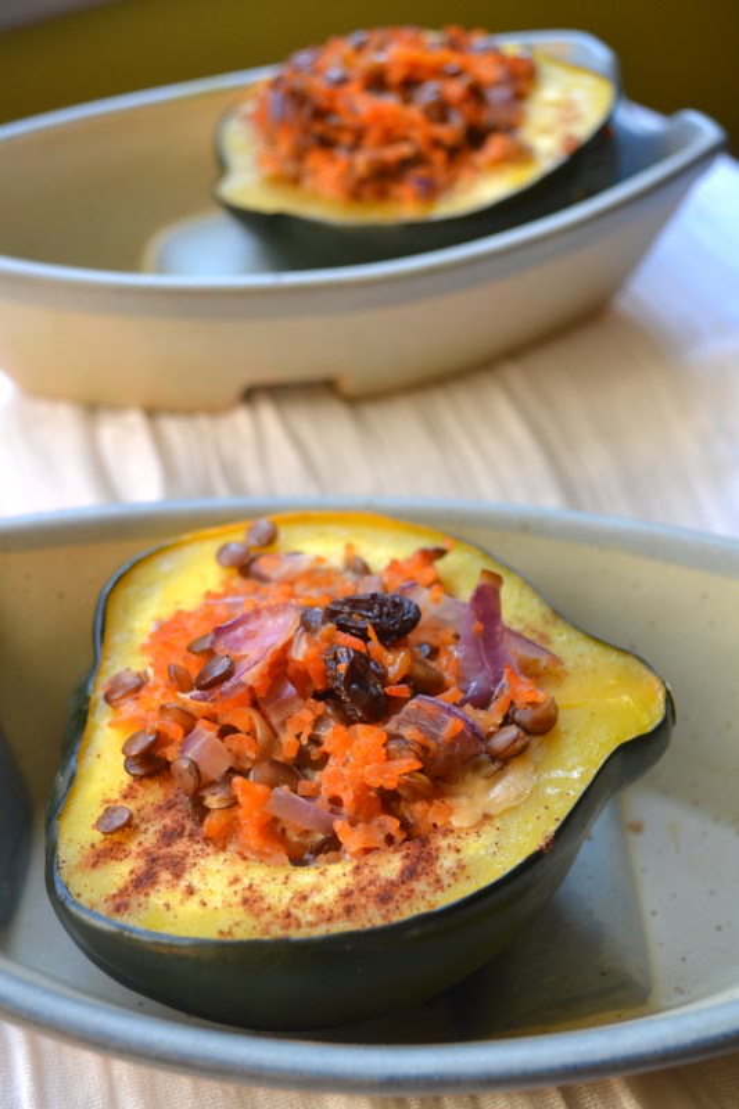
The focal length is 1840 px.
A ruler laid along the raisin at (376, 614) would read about 0.02 metres.
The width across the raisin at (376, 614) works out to 0.01 metres.
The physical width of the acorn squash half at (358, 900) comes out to 0.12 metres.
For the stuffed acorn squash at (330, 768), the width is 0.12 metres.
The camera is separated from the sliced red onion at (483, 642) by 0.37 metres.
